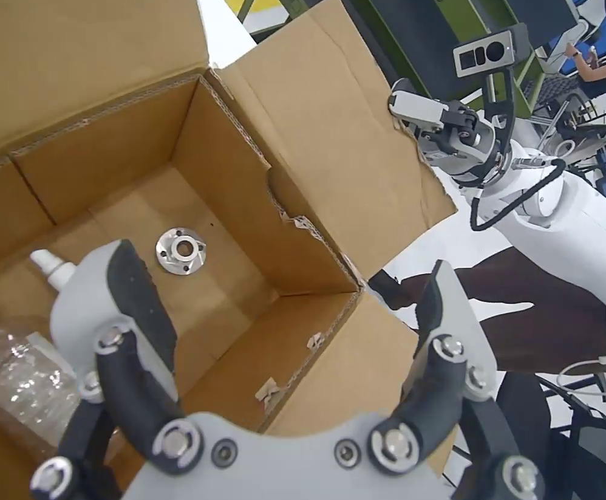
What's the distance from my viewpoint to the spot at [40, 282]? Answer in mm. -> 263 mm
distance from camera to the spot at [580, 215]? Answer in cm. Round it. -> 36 cm
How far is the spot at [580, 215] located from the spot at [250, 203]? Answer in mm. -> 408 mm
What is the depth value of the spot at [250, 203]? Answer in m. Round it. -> 0.30 m
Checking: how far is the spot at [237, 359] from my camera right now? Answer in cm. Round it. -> 31 cm
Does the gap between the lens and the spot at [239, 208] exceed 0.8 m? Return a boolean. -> false
